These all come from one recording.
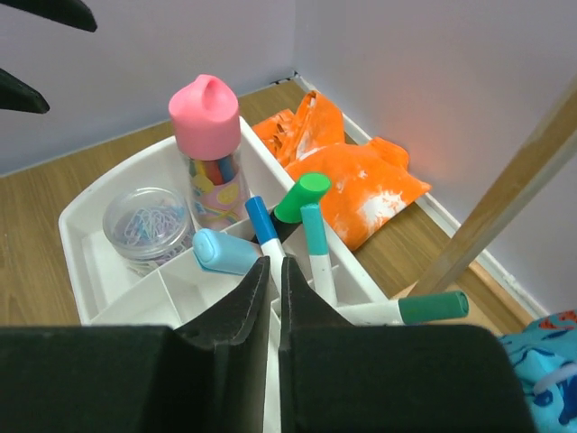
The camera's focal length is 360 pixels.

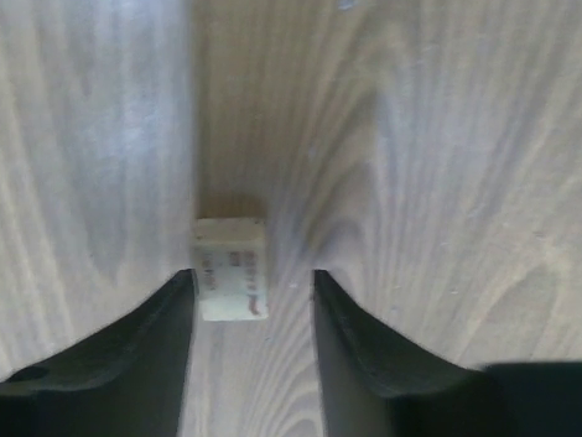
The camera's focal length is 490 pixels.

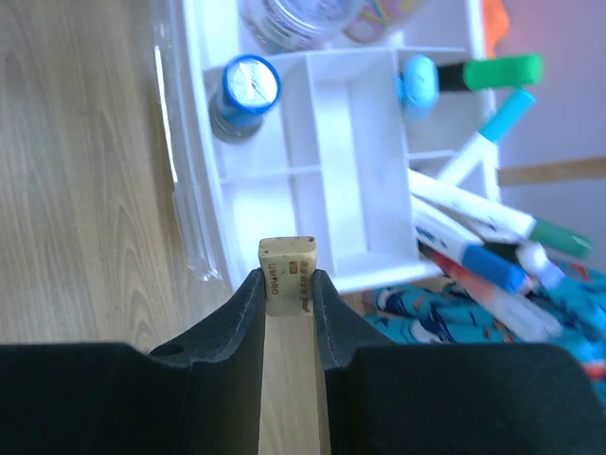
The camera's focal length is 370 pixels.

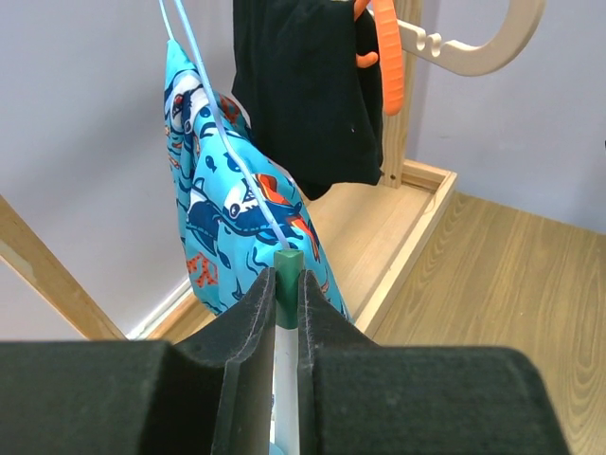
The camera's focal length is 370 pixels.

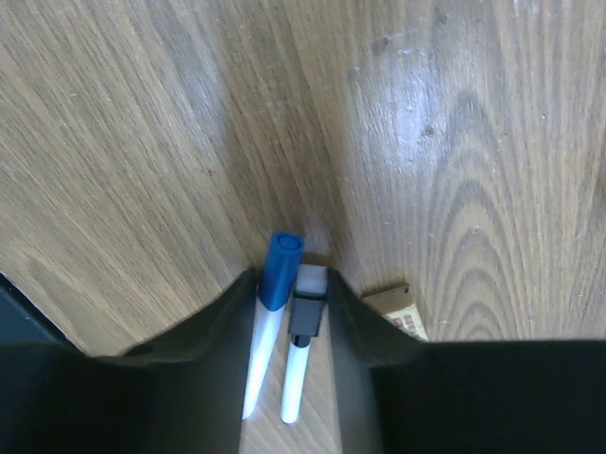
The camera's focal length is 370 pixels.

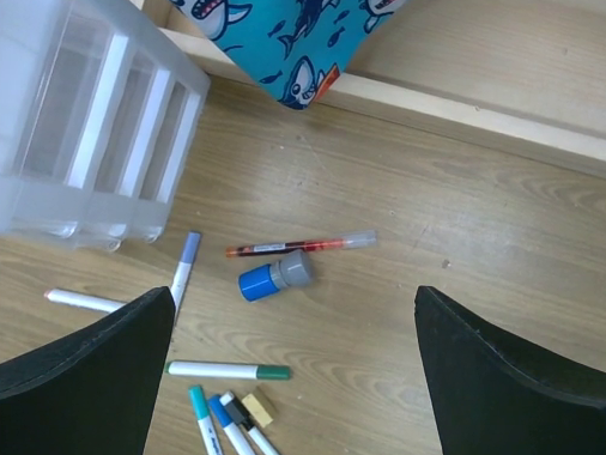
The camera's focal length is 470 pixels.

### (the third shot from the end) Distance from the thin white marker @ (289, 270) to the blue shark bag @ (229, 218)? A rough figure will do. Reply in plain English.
About 11 centimetres.

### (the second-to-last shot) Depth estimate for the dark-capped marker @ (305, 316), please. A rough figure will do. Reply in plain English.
15 centimetres from the camera.

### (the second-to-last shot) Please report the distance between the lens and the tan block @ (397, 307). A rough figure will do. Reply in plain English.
15 centimetres or so.

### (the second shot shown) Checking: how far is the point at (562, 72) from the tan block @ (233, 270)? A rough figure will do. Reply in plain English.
It comes to 10 centimetres.

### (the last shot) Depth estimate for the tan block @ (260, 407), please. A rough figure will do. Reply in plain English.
I'd estimate 43 centimetres.

